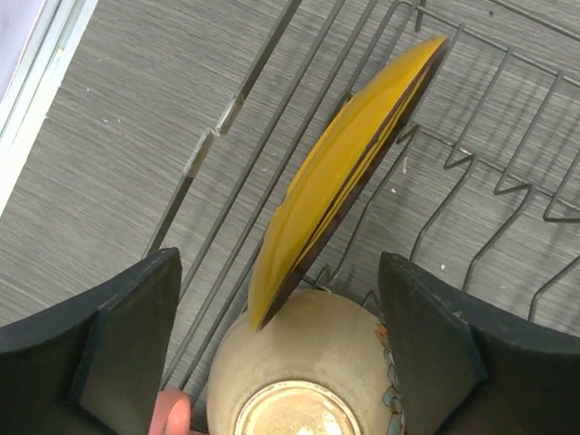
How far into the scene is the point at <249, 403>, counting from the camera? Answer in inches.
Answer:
7.9 inches
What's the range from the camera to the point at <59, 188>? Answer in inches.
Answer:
12.1 inches
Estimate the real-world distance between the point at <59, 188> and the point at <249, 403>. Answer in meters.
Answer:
0.210 meters
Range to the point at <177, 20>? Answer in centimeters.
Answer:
29.6 centimeters
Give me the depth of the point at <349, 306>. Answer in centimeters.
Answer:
24.0 centimeters
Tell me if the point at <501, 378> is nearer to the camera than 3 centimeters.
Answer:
nope
